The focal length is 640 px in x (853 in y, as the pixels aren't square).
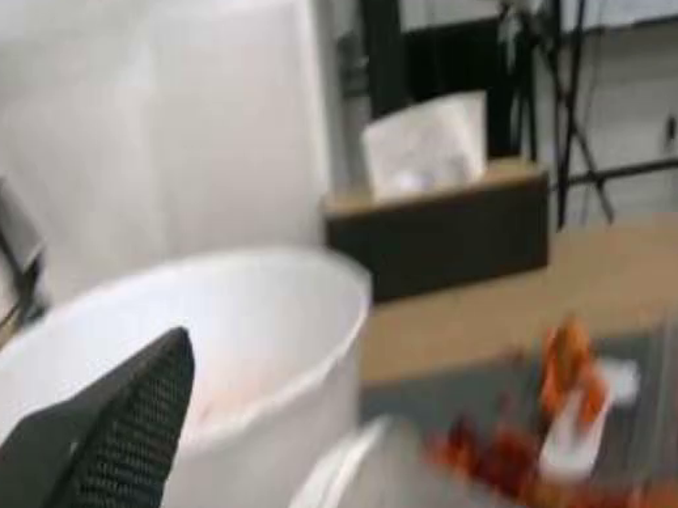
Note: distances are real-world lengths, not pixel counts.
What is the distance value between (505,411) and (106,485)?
1.249 feet

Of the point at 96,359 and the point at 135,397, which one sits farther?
the point at 96,359

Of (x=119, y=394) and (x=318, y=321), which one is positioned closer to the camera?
(x=119, y=394)

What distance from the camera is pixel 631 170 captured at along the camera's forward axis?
256.5 centimetres

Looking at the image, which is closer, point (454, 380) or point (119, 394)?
point (119, 394)

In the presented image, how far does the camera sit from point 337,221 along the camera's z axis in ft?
2.116

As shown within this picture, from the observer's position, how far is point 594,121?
252.4cm

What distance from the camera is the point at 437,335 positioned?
0.568m

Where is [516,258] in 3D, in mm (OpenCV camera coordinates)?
(187, 4, 646)

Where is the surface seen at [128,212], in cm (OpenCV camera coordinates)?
(-23.1, -3.4, 73.2)

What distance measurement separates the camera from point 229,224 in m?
0.723

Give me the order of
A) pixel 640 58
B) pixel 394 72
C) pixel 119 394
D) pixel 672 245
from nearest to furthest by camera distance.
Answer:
pixel 119 394 → pixel 672 245 → pixel 394 72 → pixel 640 58

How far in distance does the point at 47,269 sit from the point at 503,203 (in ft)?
1.685

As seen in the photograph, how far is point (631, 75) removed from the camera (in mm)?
2471

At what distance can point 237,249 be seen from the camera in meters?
0.730

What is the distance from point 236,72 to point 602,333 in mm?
418

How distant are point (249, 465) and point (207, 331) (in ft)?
0.650

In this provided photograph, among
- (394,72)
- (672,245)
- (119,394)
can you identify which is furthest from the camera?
(394,72)

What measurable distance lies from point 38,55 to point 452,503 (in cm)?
62.2

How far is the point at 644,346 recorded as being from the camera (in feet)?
1.518

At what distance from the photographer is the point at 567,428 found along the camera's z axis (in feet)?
1.280

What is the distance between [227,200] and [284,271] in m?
0.251

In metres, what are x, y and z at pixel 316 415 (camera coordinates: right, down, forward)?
(-0.011, 0.066, 0.345)
